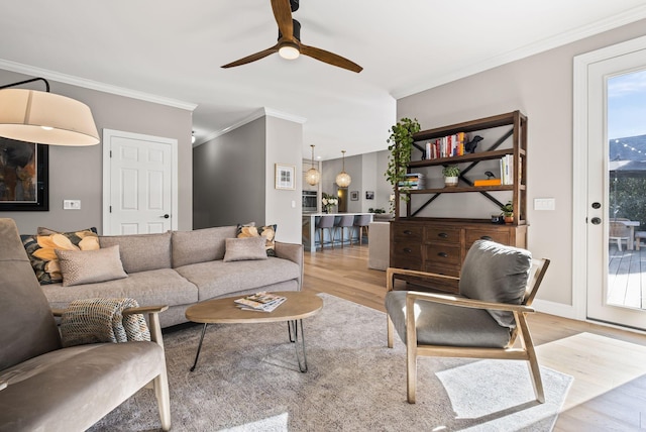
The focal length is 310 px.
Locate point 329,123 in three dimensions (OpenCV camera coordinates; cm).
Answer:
(13, -181, 609)

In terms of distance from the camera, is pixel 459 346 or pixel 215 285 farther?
pixel 215 285

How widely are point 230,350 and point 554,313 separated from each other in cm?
299

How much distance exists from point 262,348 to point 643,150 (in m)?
3.42

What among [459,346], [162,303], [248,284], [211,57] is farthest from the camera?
[211,57]

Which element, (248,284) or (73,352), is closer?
(73,352)

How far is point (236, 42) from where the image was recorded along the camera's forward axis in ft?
10.3

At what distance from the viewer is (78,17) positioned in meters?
2.71

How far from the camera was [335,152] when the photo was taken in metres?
9.19

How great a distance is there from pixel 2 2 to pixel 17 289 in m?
2.68

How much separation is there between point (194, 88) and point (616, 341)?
5.22 metres

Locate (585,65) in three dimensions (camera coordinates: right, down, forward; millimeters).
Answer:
(2385, -1368, 2812)

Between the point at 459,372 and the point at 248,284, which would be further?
the point at 248,284

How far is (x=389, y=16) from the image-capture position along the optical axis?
267 cm

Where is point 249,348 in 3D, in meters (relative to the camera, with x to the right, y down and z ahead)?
(-0.52, 0.95, 2.22)

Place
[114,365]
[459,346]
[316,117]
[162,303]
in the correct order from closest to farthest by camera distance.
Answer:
[114,365]
[459,346]
[162,303]
[316,117]

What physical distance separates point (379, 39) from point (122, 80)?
326cm

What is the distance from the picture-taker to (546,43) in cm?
302

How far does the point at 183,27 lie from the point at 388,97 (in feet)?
9.37

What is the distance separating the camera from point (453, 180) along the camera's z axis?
11.8 feet

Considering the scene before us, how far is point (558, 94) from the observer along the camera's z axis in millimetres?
2980

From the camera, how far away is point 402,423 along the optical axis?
144cm

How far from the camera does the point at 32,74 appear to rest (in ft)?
12.0
